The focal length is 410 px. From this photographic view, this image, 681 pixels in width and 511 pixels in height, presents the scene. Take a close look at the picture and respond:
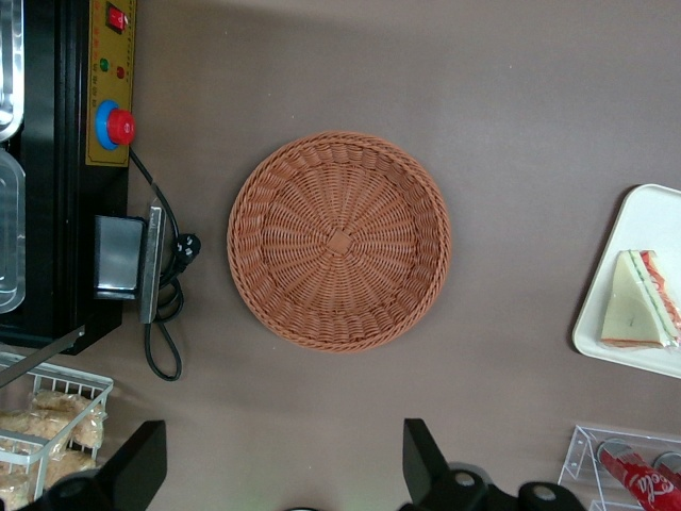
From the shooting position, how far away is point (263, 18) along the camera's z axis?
20.92 inches

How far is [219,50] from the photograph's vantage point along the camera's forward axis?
1.764ft

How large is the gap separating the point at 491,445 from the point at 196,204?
584 mm

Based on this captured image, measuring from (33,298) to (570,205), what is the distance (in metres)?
0.697

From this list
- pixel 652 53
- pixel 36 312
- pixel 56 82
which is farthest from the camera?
pixel 652 53

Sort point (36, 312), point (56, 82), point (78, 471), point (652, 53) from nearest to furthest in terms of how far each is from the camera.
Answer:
point (56, 82)
point (36, 312)
point (652, 53)
point (78, 471)

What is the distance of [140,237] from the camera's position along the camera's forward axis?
51.8 cm

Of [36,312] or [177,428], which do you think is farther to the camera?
[177,428]

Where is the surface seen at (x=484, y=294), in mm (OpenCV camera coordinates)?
(209, 50, 608)

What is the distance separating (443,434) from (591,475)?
259 millimetres

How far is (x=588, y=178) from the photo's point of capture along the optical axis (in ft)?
1.892

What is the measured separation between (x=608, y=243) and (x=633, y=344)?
0.478 ft

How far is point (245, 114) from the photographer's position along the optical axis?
0.553 meters

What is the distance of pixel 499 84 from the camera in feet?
1.806

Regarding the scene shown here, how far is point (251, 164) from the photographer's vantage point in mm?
565

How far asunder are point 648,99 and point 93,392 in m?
0.894

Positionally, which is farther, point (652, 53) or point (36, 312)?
point (652, 53)

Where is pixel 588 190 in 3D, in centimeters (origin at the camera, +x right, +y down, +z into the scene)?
(34.7, -10.0, 58.0)

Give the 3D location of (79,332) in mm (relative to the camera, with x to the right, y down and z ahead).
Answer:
(-317, 86, 493)

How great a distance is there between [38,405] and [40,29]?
1.602ft

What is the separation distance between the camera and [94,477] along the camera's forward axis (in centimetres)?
10.6

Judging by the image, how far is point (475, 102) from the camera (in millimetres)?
554

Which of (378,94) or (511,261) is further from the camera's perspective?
(511,261)
